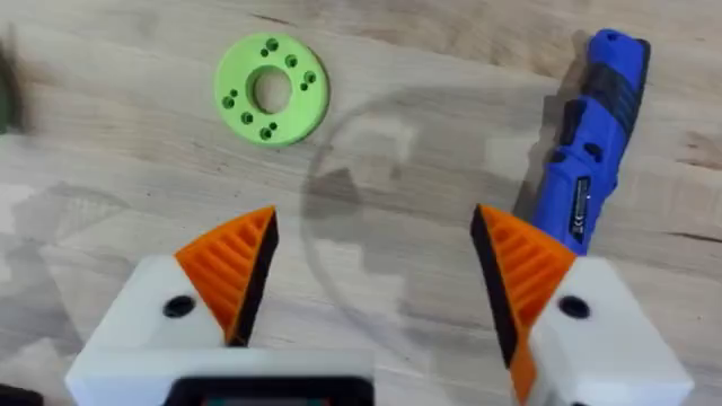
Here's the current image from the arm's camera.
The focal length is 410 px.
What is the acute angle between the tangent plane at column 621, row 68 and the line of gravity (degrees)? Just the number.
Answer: 78
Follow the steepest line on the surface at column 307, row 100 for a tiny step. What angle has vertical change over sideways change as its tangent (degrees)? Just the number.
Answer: 1
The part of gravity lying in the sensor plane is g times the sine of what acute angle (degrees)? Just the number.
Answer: 10
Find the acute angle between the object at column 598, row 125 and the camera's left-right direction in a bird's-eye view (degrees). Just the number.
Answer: 74
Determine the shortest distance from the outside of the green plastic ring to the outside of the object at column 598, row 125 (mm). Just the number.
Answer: 177
